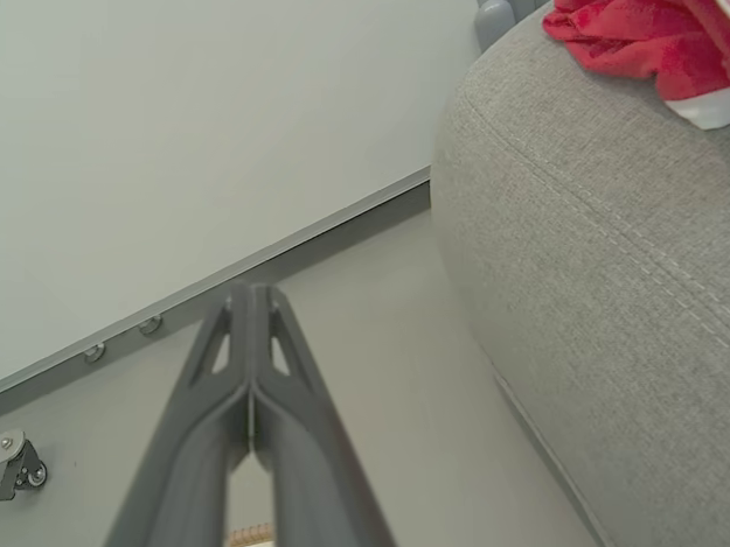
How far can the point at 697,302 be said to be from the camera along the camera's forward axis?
23.3cm

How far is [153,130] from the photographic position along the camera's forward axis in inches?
23.51

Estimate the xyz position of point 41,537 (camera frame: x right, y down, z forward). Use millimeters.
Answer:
(-393, 331, 643)

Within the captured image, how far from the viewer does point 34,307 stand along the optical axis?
2.249 ft

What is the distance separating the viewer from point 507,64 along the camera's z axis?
1.187 ft

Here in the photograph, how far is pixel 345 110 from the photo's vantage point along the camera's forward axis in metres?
0.660

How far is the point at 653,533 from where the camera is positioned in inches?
11.08

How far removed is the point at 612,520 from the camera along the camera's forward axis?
0.333 m

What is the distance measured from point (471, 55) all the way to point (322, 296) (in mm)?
337

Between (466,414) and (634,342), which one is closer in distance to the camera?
(634,342)

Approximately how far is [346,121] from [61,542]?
0.607 meters

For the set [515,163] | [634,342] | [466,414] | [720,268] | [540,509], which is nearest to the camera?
[720,268]

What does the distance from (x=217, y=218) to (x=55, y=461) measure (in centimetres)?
40.7

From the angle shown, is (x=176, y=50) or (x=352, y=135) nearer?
(x=176, y=50)

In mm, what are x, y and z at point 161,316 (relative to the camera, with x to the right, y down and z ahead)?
(-309, 69, 843)

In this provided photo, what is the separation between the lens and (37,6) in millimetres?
484

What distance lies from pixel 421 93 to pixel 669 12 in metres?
0.433

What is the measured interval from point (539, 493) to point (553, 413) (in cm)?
21.2

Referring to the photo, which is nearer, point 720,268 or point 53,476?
point 720,268

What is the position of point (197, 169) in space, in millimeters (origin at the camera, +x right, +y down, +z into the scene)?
(-193, -122, 645)

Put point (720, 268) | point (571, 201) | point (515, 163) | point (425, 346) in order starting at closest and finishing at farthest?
point (720, 268), point (571, 201), point (515, 163), point (425, 346)

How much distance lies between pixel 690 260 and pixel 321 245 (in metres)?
0.619

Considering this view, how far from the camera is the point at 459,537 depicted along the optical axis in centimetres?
52.0
